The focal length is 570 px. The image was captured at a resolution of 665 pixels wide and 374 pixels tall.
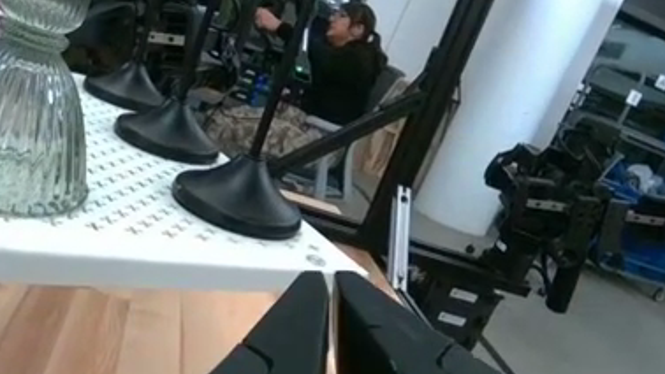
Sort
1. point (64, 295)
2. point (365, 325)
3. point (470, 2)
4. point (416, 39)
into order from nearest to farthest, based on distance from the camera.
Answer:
point (365, 325) → point (64, 295) → point (470, 2) → point (416, 39)

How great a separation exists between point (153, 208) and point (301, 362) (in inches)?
7.77

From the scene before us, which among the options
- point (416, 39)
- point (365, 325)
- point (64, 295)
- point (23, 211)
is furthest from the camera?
point (416, 39)

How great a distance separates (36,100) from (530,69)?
143.10 inches

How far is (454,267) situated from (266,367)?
85.6cm

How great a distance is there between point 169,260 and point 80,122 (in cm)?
7.4

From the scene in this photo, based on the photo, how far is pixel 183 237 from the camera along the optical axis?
0.777 feet

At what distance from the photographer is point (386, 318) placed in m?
0.083

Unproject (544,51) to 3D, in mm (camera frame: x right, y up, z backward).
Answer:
(1247, 801, -3519)

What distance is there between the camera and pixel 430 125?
80.6 cm

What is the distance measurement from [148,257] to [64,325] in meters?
0.222

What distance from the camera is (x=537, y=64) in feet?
11.589

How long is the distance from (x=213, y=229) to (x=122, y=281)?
0.186 feet

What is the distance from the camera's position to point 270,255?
0.257 meters

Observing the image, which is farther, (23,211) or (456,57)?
(456,57)

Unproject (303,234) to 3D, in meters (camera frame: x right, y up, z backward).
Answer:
(-0.016, -0.025, -0.296)

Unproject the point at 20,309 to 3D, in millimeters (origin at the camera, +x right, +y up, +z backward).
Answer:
(-219, -86, -379)

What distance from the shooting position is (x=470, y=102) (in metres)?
3.641

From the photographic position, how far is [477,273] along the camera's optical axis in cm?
91.0

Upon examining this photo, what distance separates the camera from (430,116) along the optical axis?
0.801 meters

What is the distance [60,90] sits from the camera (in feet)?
0.738

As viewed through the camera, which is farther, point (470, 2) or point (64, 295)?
point (470, 2)

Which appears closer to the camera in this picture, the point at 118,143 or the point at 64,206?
the point at 64,206
